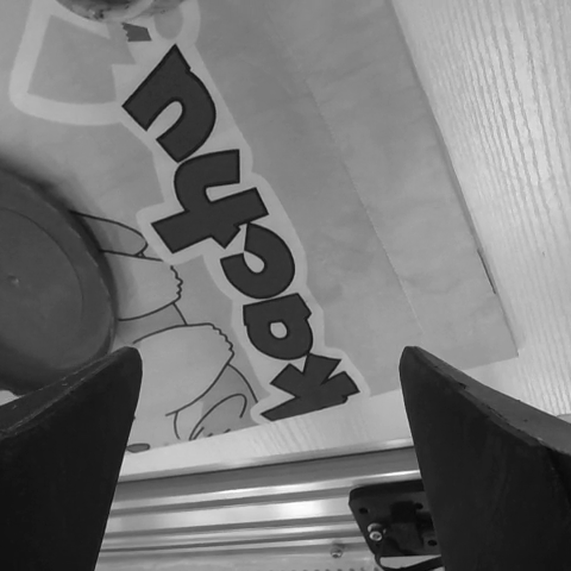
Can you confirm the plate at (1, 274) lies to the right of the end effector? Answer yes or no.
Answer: No.
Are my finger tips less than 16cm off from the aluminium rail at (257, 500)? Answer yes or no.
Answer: No.
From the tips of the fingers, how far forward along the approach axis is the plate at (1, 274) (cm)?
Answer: 13.1cm.
